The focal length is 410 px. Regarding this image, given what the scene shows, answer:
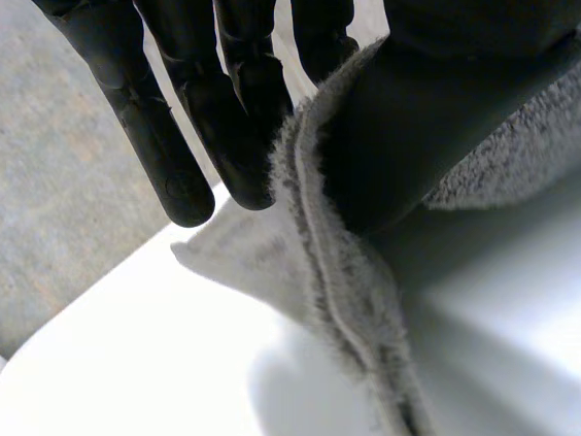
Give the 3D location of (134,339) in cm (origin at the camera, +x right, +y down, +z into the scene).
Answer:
(-13.2, 10.3, 34.6)

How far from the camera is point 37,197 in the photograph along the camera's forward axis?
20.93 inches

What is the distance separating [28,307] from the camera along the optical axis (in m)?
0.551

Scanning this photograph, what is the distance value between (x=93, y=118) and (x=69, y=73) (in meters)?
0.059

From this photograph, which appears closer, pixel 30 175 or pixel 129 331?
pixel 129 331

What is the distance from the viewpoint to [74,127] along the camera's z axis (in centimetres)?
53.2

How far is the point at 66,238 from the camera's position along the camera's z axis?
1.813 ft

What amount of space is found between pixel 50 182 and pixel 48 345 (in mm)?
205

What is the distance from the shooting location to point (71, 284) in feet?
1.853

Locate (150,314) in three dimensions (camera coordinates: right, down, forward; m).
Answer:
(-0.124, 0.086, 0.365)

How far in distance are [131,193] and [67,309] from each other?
0.178m

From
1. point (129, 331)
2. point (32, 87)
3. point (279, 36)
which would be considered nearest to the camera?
point (129, 331)

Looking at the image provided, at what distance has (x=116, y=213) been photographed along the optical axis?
0.570m

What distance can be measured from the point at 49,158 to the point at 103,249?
5.45 inches

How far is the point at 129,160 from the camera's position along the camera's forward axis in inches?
22.12

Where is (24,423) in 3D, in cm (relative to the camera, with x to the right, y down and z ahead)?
(-22.3, 17.2, 34.5)

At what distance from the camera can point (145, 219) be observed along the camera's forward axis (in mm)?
584

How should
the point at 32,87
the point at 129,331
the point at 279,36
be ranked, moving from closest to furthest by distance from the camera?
the point at 129,331 → the point at 32,87 → the point at 279,36

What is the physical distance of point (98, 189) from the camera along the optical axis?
1.822 ft

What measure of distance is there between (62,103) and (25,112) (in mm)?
43

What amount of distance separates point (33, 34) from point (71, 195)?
0.658 ft

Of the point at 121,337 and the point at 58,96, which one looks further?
the point at 58,96
